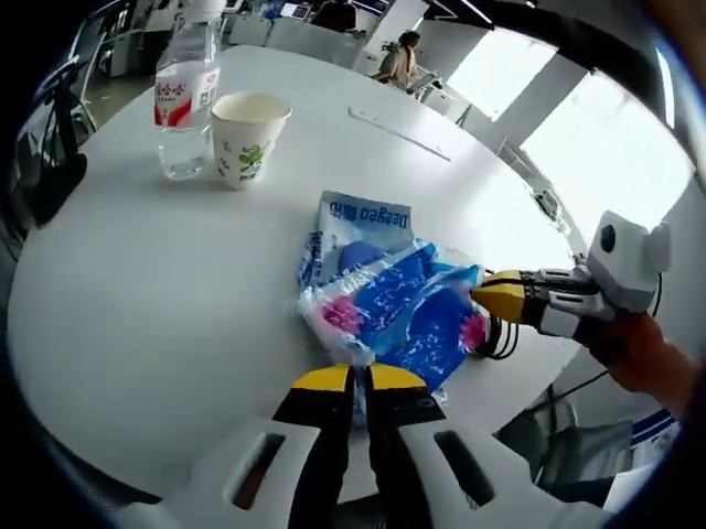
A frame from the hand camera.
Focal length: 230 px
does point (273, 81) sit closer to the lens than point (295, 325) does no
Depth reading at point (481, 270)? Tell me briefly. Relative to the camera, point (481, 270) sits at a depth of 7.3 inches.
From the camera, how far is point (510, 157)? Tell me briefly. Looking through the camera, point (510, 157) is about 73.4 inches away.
Depth to point (537, 206), please. Tell me briefly. Seen from the camera, point (537, 206) lies at a depth of 42.1 inches.
Hey, which is nearer the camera, point (194, 408) or point (522, 257)? Tell me briefly. Depth-wise, of point (194, 408) and point (522, 257), the nearer is point (194, 408).
